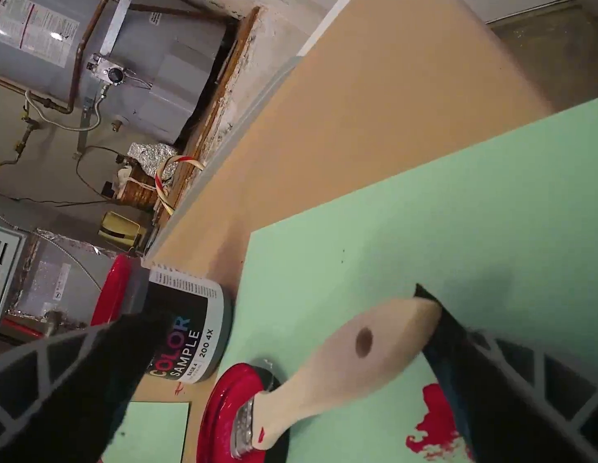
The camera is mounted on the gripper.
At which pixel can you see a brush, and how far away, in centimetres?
(334, 378), 11.3cm
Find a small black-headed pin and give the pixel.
Not in this picture
